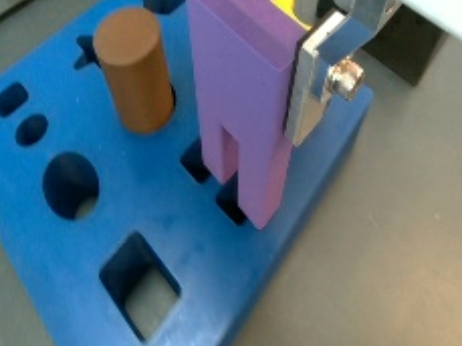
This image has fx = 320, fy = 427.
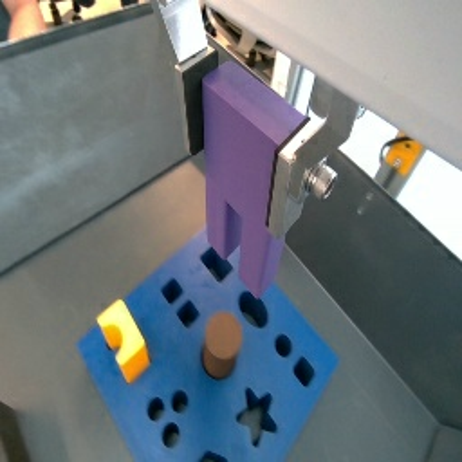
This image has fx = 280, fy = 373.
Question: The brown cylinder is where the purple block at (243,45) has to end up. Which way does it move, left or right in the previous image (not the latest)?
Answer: Left.

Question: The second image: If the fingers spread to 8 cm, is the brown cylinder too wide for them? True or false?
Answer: False.

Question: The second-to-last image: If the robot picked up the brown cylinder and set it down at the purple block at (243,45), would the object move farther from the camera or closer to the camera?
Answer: Closer.

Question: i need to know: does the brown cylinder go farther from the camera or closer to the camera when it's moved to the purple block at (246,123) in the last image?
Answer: Closer.

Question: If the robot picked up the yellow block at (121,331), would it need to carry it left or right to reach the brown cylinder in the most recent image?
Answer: Right.

